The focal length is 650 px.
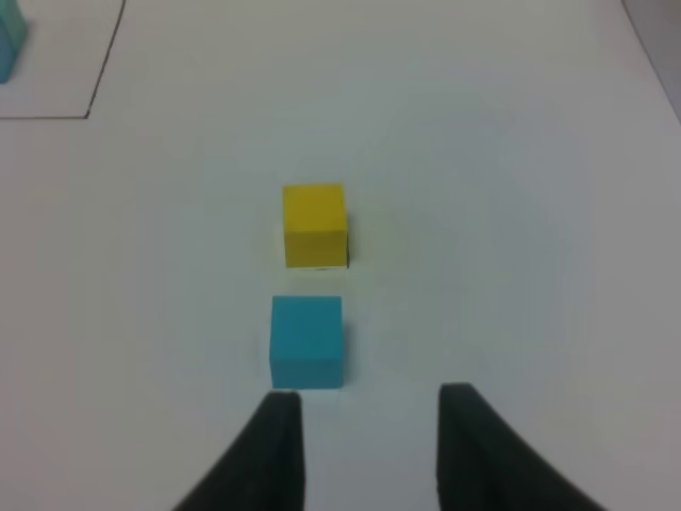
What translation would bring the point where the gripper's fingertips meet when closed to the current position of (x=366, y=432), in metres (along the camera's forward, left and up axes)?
(0.245, -0.011, -0.069)

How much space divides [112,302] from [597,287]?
0.314 meters

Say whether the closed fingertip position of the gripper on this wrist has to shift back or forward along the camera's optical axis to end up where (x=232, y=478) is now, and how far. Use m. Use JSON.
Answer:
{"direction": "back", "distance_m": 0.034}

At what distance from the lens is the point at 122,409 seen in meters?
0.367

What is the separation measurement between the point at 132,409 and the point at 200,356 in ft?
0.156

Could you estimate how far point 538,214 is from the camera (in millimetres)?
469

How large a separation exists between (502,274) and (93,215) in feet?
0.928

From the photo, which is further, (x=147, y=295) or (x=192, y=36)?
(x=192, y=36)

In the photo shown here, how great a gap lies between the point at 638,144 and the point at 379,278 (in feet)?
0.818

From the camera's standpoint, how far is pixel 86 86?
1.735 feet

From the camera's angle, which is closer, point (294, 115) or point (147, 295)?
point (147, 295)

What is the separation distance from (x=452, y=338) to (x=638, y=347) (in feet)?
0.378

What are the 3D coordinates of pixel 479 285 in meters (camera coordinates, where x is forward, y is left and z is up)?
(0.429, -0.090, -0.020)

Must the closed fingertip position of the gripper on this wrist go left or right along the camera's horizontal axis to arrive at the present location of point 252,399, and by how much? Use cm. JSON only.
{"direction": "left", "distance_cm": 5.4}

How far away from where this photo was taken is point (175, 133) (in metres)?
0.502

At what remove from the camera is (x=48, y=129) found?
498 millimetres

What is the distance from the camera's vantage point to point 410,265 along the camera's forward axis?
1.435 ft

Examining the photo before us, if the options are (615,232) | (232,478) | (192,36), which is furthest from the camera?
(192,36)

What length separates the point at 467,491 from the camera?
9.6 centimetres

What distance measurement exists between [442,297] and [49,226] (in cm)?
26.8

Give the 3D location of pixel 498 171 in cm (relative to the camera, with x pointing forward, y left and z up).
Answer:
(49.3, -11.8, 6.4)

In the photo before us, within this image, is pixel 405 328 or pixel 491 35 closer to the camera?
pixel 405 328

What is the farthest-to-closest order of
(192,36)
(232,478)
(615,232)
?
(192,36) → (615,232) → (232,478)

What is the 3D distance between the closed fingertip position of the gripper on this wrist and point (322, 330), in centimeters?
24.4

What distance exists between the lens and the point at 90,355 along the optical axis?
38.6 cm

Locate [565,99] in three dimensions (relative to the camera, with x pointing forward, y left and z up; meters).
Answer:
(0.547, -0.186, 0.131)

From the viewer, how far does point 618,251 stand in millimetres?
451
